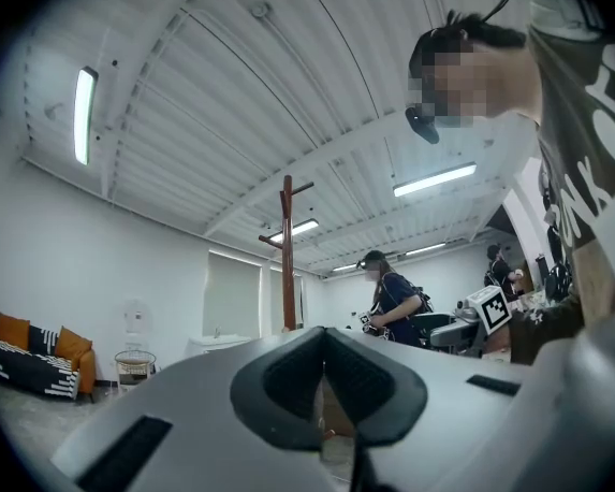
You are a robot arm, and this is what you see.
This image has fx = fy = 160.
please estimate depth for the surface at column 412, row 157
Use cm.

174.8 centimeters

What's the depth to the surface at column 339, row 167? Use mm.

1964 millimeters

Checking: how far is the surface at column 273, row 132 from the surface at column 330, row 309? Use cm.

498.3 centimeters

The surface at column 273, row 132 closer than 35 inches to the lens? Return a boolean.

false

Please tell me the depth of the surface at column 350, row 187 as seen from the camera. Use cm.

232.9 centimeters

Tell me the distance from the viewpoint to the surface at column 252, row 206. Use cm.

266.2 centimeters

